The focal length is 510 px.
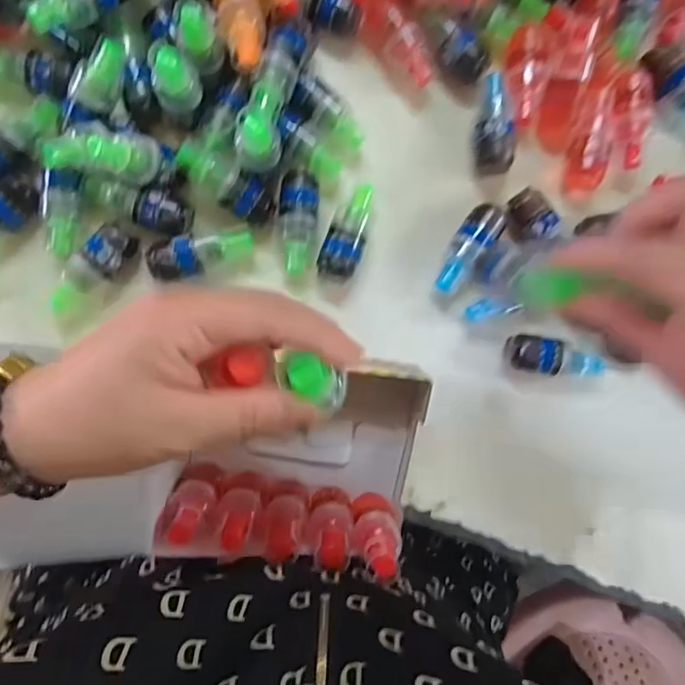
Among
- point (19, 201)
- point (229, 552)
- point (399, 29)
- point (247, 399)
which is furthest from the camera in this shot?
point (399, 29)

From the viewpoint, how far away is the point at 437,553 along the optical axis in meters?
0.456

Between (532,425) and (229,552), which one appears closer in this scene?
(229,552)

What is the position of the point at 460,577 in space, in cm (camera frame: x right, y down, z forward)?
(10.5, 21.0, 45.3)

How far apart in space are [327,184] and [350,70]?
103 millimetres

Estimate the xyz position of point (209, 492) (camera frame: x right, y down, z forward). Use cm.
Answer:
(-9.3, 10.4, 35.0)

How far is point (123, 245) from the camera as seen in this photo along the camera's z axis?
0.364 m

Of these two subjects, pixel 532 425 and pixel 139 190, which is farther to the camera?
pixel 532 425

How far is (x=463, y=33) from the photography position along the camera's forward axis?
39.7 cm

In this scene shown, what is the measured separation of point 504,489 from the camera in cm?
41.1

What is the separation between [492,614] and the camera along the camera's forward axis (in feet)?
1.495

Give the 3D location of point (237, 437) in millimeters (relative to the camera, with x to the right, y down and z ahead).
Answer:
(-42, 37, 199)

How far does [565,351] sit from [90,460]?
0.335 metres

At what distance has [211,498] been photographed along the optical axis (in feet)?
1.134

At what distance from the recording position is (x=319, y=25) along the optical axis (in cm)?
39.4

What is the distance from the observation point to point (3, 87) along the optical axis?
367mm

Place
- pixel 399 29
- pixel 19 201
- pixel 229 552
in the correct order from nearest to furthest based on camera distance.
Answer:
pixel 229 552 → pixel 19 201 → pixel 399 29

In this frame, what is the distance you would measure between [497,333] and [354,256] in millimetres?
130

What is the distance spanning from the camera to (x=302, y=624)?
0.240m

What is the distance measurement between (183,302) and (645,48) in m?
0.466

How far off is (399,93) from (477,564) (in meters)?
0.418

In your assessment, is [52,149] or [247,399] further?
[52,149]
